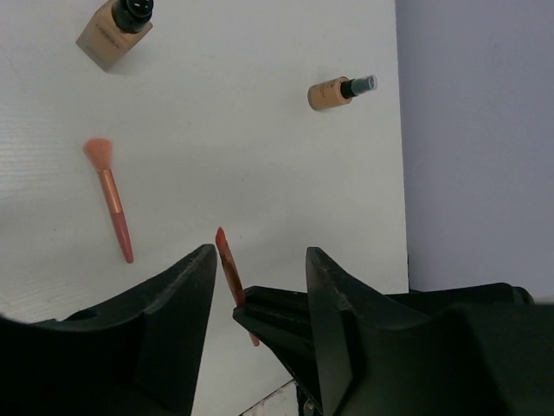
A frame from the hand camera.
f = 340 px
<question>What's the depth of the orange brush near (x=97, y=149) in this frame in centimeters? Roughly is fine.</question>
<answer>Around 30 cm.</answer>
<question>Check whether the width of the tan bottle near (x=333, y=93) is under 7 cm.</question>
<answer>Yes.</answer>
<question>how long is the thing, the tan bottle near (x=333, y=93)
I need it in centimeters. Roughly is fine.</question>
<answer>Around 10 cm.</answer>
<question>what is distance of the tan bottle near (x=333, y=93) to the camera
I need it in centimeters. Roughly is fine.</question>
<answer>Around 44 cm.</answer>
